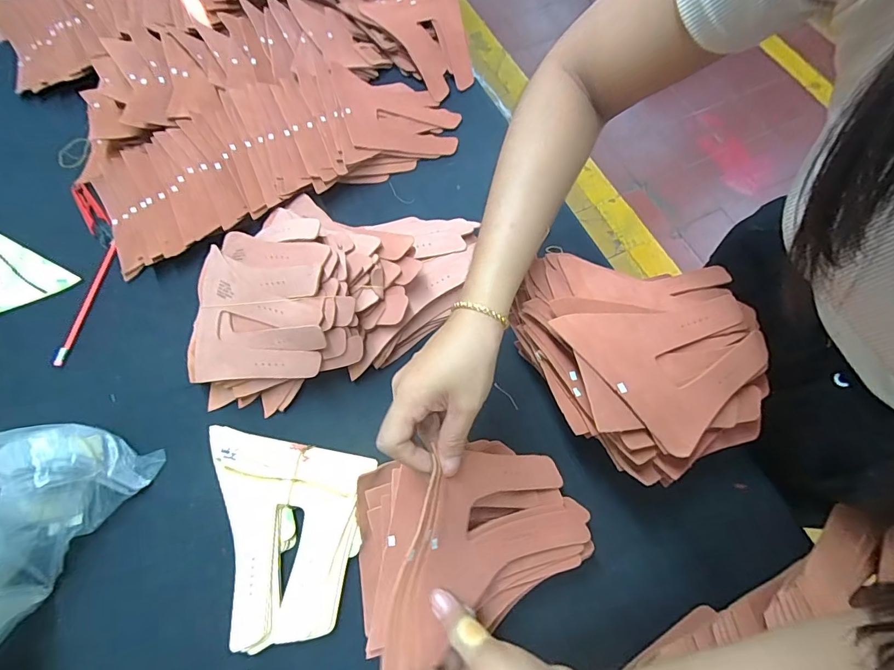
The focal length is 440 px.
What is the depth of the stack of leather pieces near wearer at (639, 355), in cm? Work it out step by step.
Opposite edges: (517, 345), (767, 346)
True size ≈ 22.5 cm
Size in the image = sqrt((767 - 517)^2 + (346 - 345)^2) = 250 px
Distance from the camera = focal length * true size / size in the image = 440 * 22.5 / 250 = 39.6 cm
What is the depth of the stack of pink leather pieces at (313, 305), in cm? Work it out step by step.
Opposite edges: (197, 287), (461, 287)
True size ≈ 28.2 cm
Size in the image = 461 - 197 = 264 px
Distance from the camera = focal length * true size / size in the image = 440 * 28.2 / 264 = 47.0 cm
